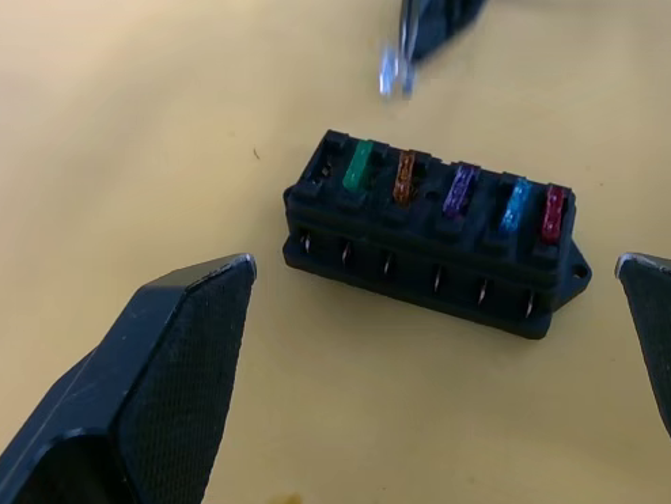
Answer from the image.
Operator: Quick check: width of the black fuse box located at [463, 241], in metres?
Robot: approx. 0.047 metres
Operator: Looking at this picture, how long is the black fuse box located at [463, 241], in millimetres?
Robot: approx. 102 millimetres
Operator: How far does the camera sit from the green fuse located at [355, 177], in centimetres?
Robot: approx. 17.1 centimetres
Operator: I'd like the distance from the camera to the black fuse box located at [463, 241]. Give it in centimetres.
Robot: approx. 16.2 centimetres
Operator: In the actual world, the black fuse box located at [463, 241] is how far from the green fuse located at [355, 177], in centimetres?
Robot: approx. 4.0 centimetres
